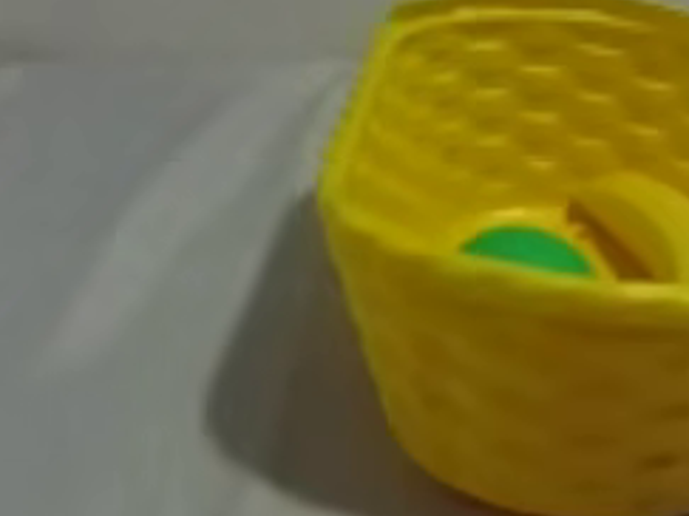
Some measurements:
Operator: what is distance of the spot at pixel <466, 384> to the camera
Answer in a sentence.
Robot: Judging by eye, the spot at pixel <466, 384> is 32.1 centimeters from the camera.
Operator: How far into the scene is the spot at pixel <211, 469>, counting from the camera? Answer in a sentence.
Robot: The camera sees the spot at pixel <211, 469> at a depth of 39.2 centimeters.
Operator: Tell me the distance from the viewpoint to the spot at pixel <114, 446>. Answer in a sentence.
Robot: The depth at the spot at pixel <114, 446> is 40.6 centimeters.
